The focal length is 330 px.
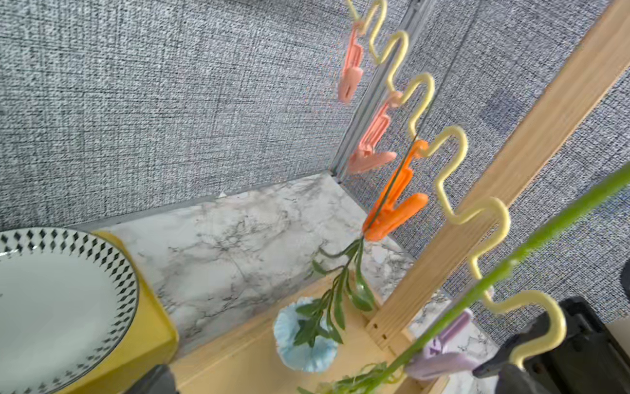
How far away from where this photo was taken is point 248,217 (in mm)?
644

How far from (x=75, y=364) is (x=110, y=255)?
0.413 ft

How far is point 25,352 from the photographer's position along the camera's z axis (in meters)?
0.358

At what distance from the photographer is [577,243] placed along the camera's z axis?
0.602 metres

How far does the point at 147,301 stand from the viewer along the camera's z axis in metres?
0.444

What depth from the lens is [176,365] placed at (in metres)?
0.367

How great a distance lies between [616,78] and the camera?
0.957ft

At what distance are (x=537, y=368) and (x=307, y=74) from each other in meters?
0.563

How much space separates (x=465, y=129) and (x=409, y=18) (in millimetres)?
260

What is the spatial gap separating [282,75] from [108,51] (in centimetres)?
28.1

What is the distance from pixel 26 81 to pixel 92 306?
253 millimetres

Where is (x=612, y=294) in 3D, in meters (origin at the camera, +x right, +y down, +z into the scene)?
(0.553, 0.170, 0.581)

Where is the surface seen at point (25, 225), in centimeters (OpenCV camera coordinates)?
(-39.5, 3.7, 46.3)

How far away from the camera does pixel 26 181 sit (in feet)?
1.428

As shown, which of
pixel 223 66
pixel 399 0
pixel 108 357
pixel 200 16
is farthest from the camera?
pixel 399 0

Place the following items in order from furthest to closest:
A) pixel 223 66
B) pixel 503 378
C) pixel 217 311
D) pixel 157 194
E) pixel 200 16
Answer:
pixel 157 194, pixel 223 66, pixel 217 311, pixel 200 16, pixel 503 378

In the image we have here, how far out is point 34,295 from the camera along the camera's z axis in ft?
1.296

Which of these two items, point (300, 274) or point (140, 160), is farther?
point (300, 274)

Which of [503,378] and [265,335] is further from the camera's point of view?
[265,335]

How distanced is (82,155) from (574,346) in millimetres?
578

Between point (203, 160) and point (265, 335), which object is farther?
point (203, 160)

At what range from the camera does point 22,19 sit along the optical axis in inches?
13.41

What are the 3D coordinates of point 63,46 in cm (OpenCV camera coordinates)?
(-28.1, -15.8, 37.7)
